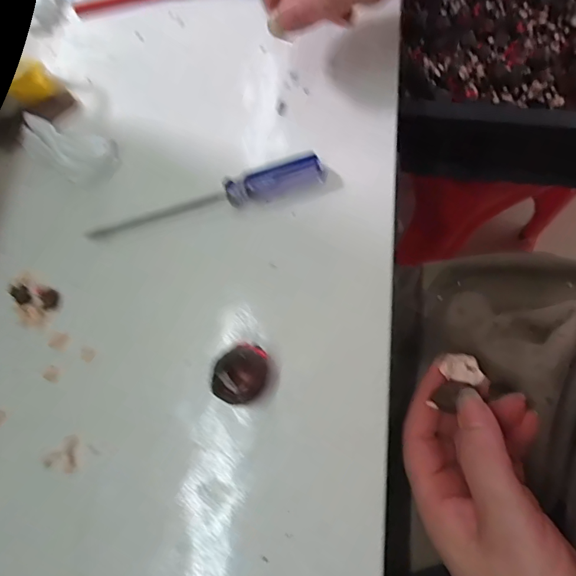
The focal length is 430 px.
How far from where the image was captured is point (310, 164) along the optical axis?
0.226m

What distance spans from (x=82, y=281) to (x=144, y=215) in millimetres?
47

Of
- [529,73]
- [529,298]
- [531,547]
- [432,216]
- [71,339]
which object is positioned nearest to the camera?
[531,547]

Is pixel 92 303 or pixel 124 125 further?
pixel 124 125

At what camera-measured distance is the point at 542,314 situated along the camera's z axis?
32.5 centimetres

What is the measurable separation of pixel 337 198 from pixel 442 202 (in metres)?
0.482

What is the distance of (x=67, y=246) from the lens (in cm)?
22.9

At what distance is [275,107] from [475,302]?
0.220m

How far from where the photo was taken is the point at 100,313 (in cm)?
21.8

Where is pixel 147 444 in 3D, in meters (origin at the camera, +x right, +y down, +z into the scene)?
(-0.065, 0.073, 0.198)

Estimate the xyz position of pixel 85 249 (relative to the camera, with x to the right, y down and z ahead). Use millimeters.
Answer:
(-108, -21, 228)

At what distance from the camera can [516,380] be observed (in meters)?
0.269

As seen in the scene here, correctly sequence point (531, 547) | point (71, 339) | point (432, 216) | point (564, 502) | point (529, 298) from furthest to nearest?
point (432, 216)
point (529, 298)
point (564, 502)
point (71, 339)
point (531, 547)

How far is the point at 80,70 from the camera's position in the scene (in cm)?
26.5

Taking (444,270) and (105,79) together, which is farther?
(444,270)

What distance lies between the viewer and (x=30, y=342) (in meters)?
0.215

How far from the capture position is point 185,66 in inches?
10.27

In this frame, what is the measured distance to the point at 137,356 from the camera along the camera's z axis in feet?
0.693

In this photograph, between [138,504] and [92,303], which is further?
[92,303]

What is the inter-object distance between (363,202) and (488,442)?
131 mm

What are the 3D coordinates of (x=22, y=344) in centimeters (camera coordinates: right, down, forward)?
(-13.4, 2.9, 21.6)

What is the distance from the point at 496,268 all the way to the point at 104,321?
0.301m

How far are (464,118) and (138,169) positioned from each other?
1.174 ft
